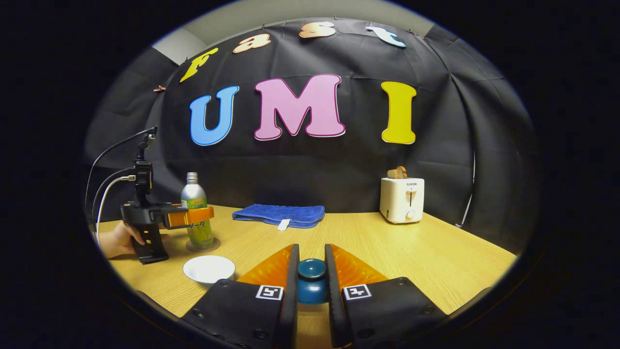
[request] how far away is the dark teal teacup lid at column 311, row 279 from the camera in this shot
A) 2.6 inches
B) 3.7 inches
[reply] B) 3.7 inches
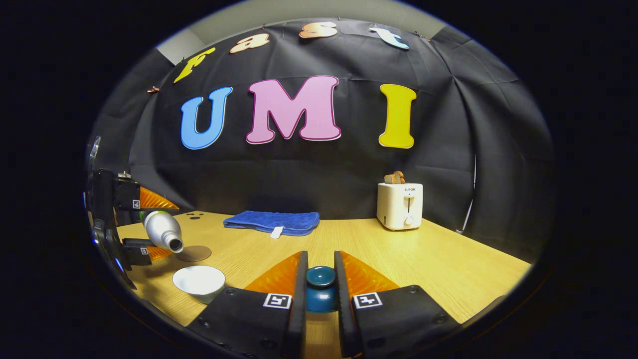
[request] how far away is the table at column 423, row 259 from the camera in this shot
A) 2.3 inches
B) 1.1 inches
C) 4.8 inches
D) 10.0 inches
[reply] D) 10.0 inches
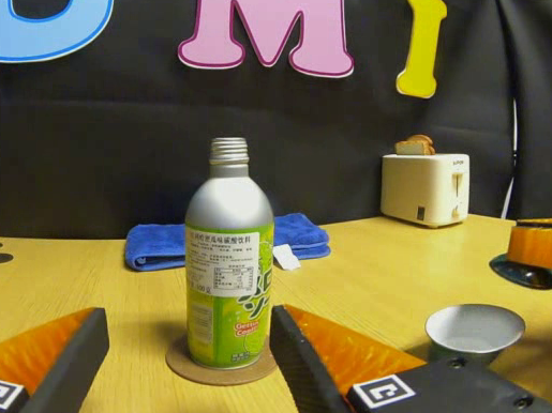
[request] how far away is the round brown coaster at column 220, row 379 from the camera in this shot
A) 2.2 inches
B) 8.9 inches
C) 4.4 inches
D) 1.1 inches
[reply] B) 8.9 inches
